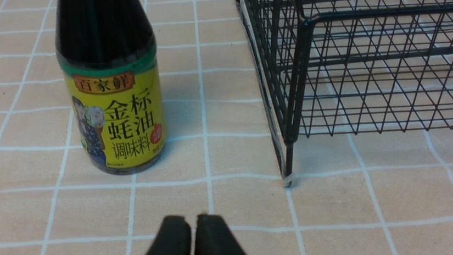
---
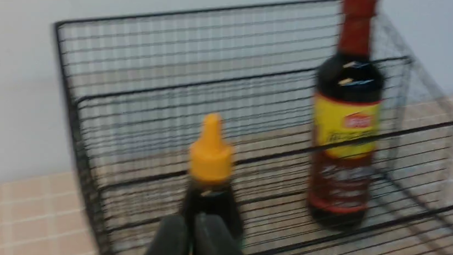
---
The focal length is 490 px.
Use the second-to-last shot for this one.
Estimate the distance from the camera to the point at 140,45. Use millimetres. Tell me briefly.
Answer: 265 millimetres, roughly.
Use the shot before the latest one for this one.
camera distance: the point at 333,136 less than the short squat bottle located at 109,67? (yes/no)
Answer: no
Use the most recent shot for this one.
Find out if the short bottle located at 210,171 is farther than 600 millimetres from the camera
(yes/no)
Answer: no
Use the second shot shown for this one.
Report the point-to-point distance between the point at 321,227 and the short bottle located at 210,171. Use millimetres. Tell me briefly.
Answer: 252 millimetres
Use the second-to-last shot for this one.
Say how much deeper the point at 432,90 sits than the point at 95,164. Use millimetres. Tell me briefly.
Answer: About 59 millimetres.
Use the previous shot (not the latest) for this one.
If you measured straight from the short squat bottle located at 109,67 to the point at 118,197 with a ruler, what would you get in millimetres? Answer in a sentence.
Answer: It comes to 84 millimetres.
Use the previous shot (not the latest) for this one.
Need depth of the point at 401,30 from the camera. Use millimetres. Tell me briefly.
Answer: Somewhere near 427 millimetres.
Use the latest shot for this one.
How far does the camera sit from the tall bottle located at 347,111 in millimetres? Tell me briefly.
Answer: 462 millimetres, roughly.
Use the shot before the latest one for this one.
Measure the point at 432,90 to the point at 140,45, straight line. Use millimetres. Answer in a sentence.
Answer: It's about 220 millimetres.
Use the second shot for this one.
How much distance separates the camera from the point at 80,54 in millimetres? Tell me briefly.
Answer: 595 millimetres.
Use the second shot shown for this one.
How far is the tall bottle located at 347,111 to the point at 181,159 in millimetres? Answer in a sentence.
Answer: I get 293 millimetres.
